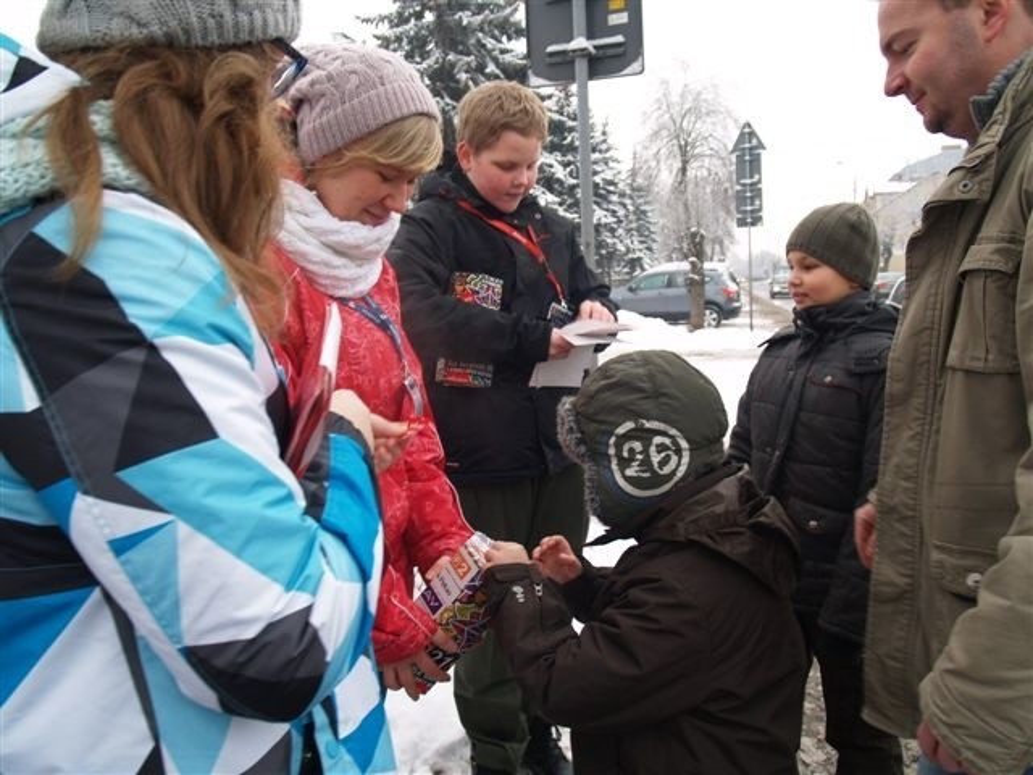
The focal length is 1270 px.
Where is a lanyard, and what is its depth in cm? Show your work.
Position in the image: (396, 339)
Edges: (363, 296), (422, 415)
Span in pixels = √((422 − 363)² + (415 − 296)²) = 133 px
Real span ≈ 20.7 cm
Depth = focal length × real span ÷ span in pixels = 1270 × 20.7 ÷ 133 = 197.7 cm
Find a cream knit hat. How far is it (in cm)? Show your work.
Position in the image: (352, 96)
Edges: (294, 115), (418, 76)
Span in pixels = √((418 − 294)² + (115 − 76)²) = 130 px
Real span ≈ 19.6 cm
Depth = focal length × real span ÷ span in pixels = 1270 × 19.6 ÷ 130 = 191.5 cm
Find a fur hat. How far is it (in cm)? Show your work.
Position in the image: (641, 431)
Edges: (586, 502), (696, 368)
Span in pixels = √((696 − 586)² + (502 − 368)²) = 173 px
Real span ≈ 27.6 cm
Depth = focal length × real span ÷ span in pixels = 1270 × 27.6 ÷ 173 = 202.6 cm
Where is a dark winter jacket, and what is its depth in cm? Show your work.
Position in the image: (822, 443)
Edges: (819, 307), (822, 627)
Span in pixels = √((822 − 819)² + (627 − 307)²) = 320 px
Real span ≈ 64.1 cm
Depth = focal length × real span ÷ span in pixels = 1270 × 64.1 ÷ 320 = 254.4 cm
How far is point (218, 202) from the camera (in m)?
1.414
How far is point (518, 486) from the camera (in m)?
2.703
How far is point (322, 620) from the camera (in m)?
1.370
